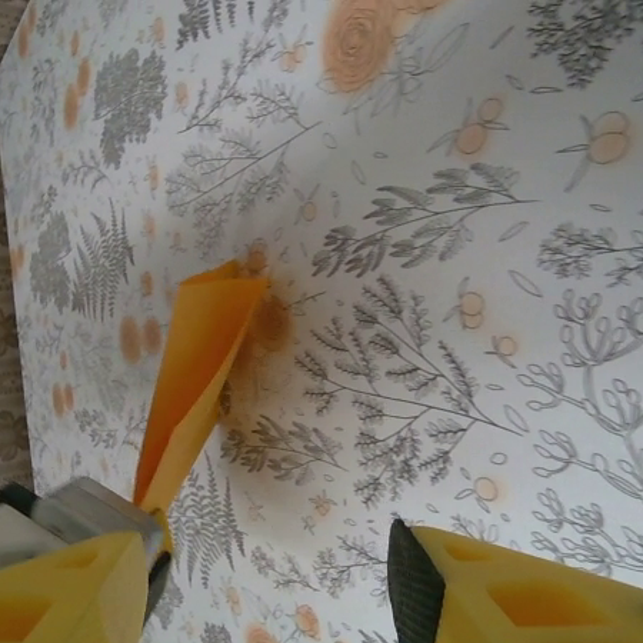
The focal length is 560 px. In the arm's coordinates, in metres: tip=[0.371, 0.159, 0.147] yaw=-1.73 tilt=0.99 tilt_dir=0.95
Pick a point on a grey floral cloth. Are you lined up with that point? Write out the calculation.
Grey floral cloth: at (467, 187)
Going straight down, the gripper lands at: (612, 436)
Offset right in the image: about -0.049 m
Offset up in the image: about 0.084 m
Image right, in the arm's axes = (cos(yaw), sin(yaw)) = (cos(-1.73), sin(-1.73)) = (-0.159, -0.987)
Image up, in the arm's axes = (-sin(yaw), cos(yaw)) = (0.987, -0.159)
Move = offset right * image right + offset up * image up = -0.049 * (-0.159, -0.987) + 0.084 * (0.987, -0.159) = (0.091, 0.035) m
New position = tip + move = (0.371, 0.159) + (0.091, 0.035) = (0.462, 0.194) m
Length of the move = sqrt(0.091^2 + 0.035^2) = 0.097 m
Lined up (within 0.02 m)? 0.097 >= 0.02, so no
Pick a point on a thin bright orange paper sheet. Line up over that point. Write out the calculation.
Thin bright orange paper sheet: at (217, 302)
Going straight down, the gripper lands at: (612, 436)
Offset right in the image: about -0.176 m
Offset up in the image: about 0.046 m
Image right, in the arm's axes = (cos(yaw), sin(yaw)) = (cos(-1.73), sin(-1.73)) = (-0.159, -0.987)
Image up, in the arm's axes = (-sin(yaw), cos(yaw)) = (0.987, -0.159)
Move = offset right * image right + offset up * image up = -0.176 * (-0.159, -0.987) + 0.046 * (0.987, -0.159) = (0.073, 0.166) m
New position = tip + move = (0.371, 0.159) + (0.073, 0.166) = (0.444, 0.325) m
Length of the move = sqrt(0.073^2 + 0.166^2) = 0.181 m
Already lined up (within 0.02 m)? 0.181 >= 0.02, so no
